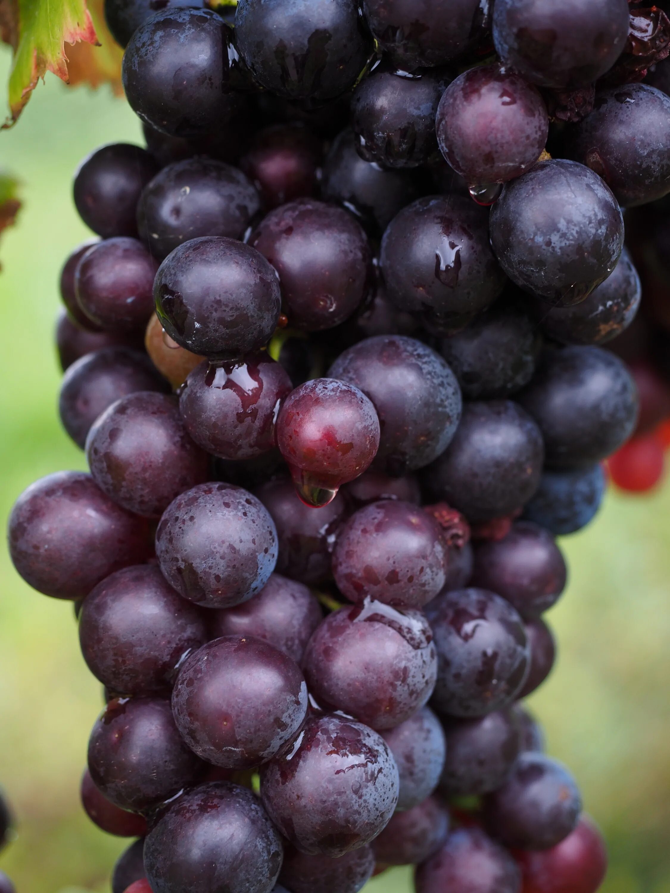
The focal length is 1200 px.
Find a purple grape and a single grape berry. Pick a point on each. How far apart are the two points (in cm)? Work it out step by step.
Purple grape: pixel (330, 788), depth ≈ 14.9 cm
Single grape berry: pixel (556, 230), depth ≈ 14.8 cm
Difference in the image plane ≈ 7.4 cm
Depth difference = 14.9 - 14.8 = 0.1 cm
Distance = sqrt(difference in the image plane^2 + depth difference^2) = sqrt(7.4^2 + 0.1^2) = 7.4 cm
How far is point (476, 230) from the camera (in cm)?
16.0
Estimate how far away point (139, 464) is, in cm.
16.1
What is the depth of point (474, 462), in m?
0.172
